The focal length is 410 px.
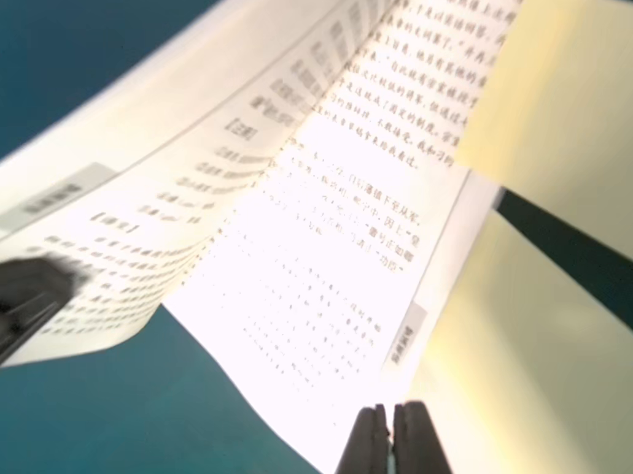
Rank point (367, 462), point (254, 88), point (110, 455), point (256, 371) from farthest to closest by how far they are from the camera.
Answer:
point (110, 455) > point (256, 371) > point (254, 88) > point (367, 462)

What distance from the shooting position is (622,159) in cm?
9.9

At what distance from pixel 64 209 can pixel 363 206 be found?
86 millimetres

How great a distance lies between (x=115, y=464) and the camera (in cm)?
27.1

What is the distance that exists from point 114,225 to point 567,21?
0.455 feet

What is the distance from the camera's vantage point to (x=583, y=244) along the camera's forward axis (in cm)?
10.9

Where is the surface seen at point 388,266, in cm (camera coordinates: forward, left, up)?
(14.4, -2.6, -0.9)

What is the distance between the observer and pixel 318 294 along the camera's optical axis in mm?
163

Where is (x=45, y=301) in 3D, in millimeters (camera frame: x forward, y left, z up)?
(131, 75, -16)

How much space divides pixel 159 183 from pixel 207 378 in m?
0.118

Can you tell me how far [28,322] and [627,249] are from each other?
0.168 meters

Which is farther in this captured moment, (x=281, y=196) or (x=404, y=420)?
(x=281, y=196)

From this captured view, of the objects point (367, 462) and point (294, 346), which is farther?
point (294, 346)

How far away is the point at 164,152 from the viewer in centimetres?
11.2

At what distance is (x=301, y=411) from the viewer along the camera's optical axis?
0.583 feet

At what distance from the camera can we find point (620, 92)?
0.320ft

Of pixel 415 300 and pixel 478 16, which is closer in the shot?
pixel 478 16

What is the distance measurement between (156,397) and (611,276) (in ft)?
0.727

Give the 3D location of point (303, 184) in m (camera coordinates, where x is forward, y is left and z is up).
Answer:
(0.158, 0.004, 0.019)

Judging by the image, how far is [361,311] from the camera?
6.02 inches

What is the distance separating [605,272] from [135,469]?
0.261 m

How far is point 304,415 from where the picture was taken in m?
0.177

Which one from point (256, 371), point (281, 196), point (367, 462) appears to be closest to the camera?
point (367, 462)
